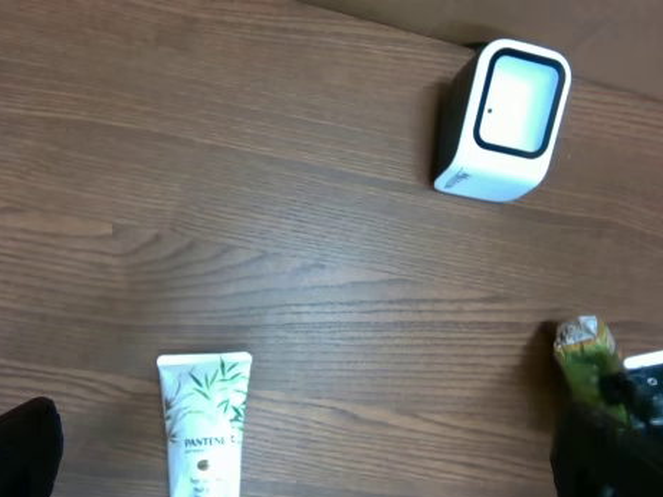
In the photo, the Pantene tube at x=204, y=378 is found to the left of the gripper.
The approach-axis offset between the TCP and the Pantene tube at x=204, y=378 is 23 centimeters.
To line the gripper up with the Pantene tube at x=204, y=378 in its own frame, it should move 8 centimeters to the left and 18 centimeters down.
